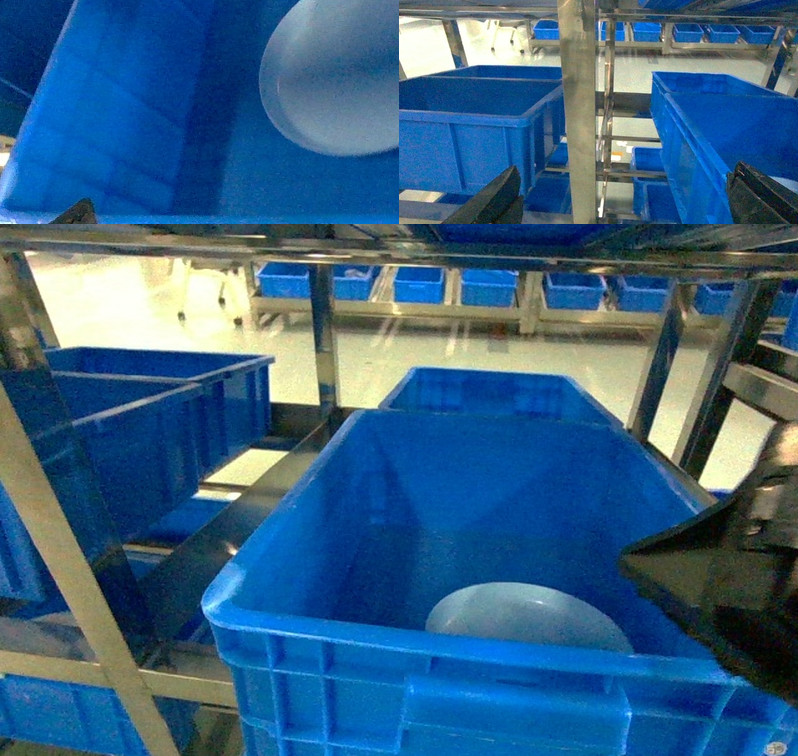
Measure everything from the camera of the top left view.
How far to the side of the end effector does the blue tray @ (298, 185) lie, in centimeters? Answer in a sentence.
The lateral shift required before the jaws line up with the blue tray @ (298, 185) is 5.0 centimeters right.
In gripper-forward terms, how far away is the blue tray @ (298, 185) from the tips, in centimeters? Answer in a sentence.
The approach depth from the fingertips to the blue tray @ (298, 185) is about 19.3 centimeters.
